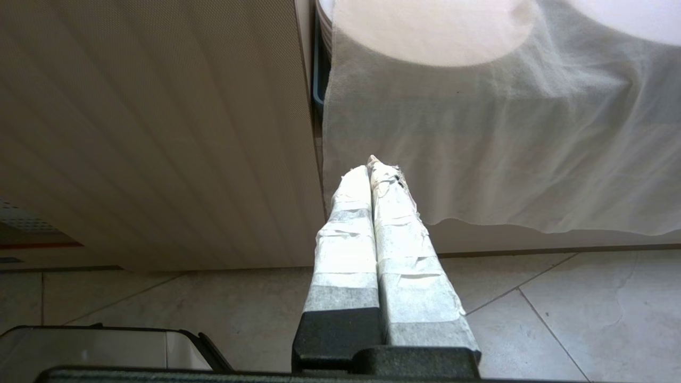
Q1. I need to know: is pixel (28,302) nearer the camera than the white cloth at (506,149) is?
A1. no

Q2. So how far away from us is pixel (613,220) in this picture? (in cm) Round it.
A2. around 56 centimetres

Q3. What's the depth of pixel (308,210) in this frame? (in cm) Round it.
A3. around 49 centimetres

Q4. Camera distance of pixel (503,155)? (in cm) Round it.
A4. around 41 centimetres

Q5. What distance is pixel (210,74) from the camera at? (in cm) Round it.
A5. around 29 centimetres

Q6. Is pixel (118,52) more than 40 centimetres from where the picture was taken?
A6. no

